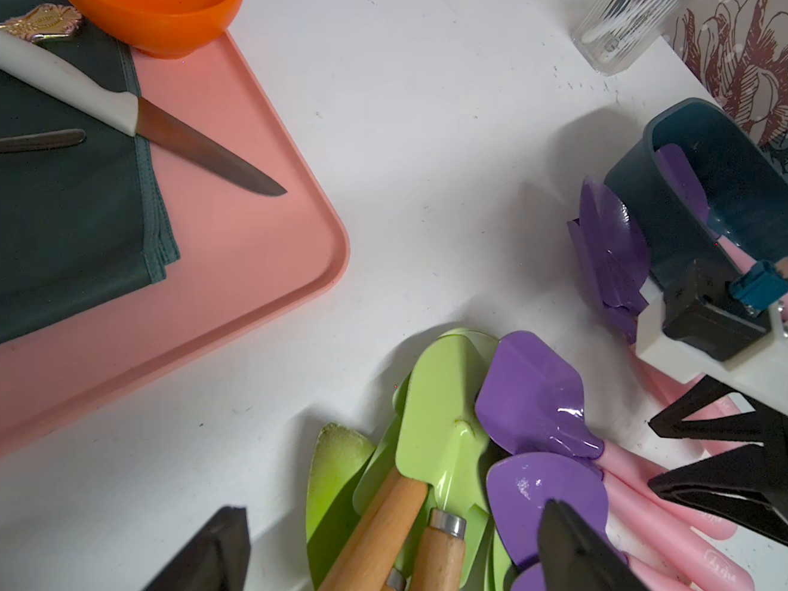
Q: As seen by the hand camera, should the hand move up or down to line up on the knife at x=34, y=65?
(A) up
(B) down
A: (A) up
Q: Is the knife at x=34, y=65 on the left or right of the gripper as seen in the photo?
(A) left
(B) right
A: (A) left
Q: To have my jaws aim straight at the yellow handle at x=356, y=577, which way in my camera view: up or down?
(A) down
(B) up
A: (A) down
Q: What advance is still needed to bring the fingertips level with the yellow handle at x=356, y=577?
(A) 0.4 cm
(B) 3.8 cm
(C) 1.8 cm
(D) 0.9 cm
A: (B) 3.8 cm
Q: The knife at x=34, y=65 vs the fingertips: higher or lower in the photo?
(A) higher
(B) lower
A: (A) higher
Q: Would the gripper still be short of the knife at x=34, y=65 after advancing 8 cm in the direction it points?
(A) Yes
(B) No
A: (A) Yes
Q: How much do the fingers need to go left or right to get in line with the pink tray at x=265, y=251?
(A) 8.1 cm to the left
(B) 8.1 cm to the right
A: (A) 8.1 cm to the left
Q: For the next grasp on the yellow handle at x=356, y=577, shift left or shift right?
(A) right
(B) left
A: (B) left
